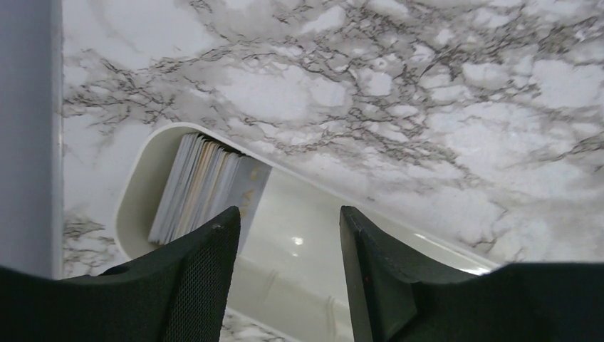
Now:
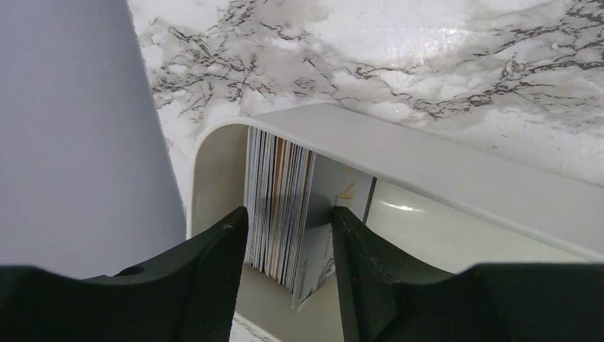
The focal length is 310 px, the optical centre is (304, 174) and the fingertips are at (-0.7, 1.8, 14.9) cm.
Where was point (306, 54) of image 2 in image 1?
[213, 103]
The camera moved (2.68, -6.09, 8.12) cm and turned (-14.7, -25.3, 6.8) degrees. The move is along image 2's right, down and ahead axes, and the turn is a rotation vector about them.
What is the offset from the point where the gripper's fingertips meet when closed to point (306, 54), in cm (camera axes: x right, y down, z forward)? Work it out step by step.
In image 1: (213, 103)
Lens distortion: small
With the camera's turn undone = (213, 103) rotated by (14.7, 25.3, -6.8) degrees = (338, 20)
Shift in y = 20 - 54 = -34 px
Pixels from centre = 20 - 174 = -154 px
Depth = (focal length * move down - pixels from centre * move ahead) / shift = (310 * (-6.09) - (-154) * 8.12) / (-34) = (-1887.9 - (-1250.48)) / (-34) = -637.42 / (-34) = 18.7 cm
Right of the camera = (x - centre x) * depth / focal length = (306 - 304) * 18.7 / 310 = 0.1 cm
Down from the camera = (y - centre y) * depth / focal length = (54 - 174) * 18.7 / 310 = -7.2 cm
Offset = (right, down, depth) - fingertips = (0.1, -7.2, 18.7) - (-0.7, 1.8, 14.9) = (0.8, -9.0, 3.8) cm
Would closing now pinch that exact spot? no
